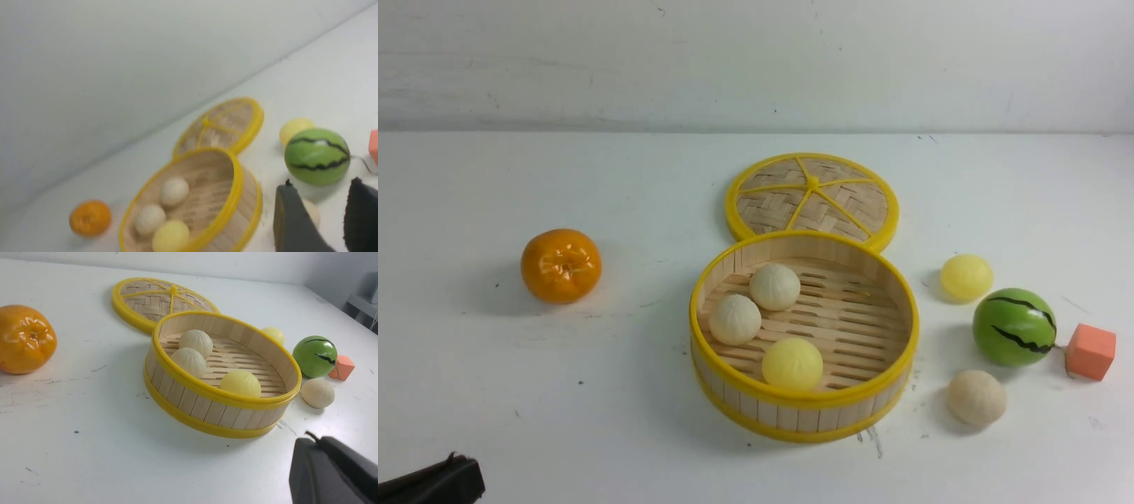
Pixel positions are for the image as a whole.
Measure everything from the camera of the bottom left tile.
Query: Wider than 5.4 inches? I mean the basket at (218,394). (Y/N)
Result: Y
